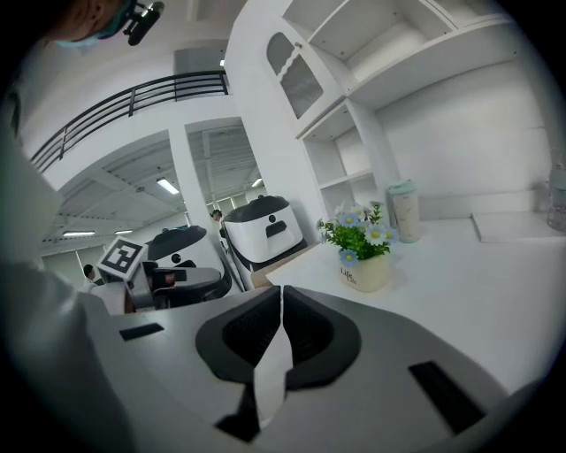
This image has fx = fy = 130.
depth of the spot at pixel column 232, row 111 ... 146.4 cm
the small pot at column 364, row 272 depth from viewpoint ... 24.1 cm
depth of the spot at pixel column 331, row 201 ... 61.3 cm
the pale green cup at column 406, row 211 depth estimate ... 31.0 cm
